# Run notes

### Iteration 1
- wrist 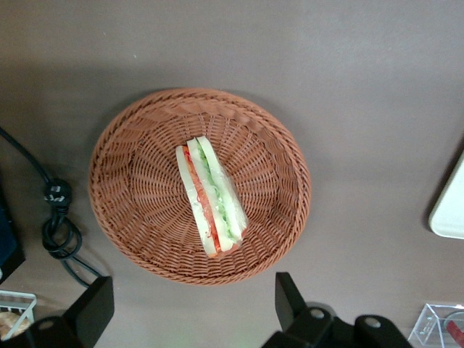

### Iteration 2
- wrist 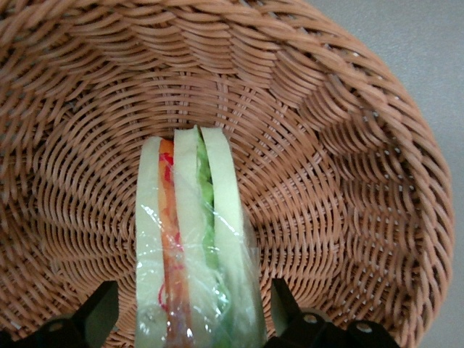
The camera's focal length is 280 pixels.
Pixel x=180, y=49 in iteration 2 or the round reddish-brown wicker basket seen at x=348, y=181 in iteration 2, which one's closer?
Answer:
pixel x=180, y=49 in iteration 2
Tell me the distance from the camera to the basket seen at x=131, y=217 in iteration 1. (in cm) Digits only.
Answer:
42.0
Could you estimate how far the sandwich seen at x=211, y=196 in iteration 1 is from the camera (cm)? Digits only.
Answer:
33.0
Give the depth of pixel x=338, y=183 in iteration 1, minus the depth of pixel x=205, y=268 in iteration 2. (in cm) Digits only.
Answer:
30.1
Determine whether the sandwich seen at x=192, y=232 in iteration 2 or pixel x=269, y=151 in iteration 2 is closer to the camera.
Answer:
sandwich seen at x=192, y=232 in iteration 2
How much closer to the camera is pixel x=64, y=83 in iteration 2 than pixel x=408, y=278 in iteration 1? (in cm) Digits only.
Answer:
34.4
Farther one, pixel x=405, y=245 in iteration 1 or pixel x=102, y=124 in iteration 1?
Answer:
pixel x=405, y=245 in iteration 1
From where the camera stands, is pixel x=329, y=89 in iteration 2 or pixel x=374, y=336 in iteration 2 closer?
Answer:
pixel x=374, y=336 in iteration 2
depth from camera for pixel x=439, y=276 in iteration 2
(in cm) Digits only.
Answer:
13.9
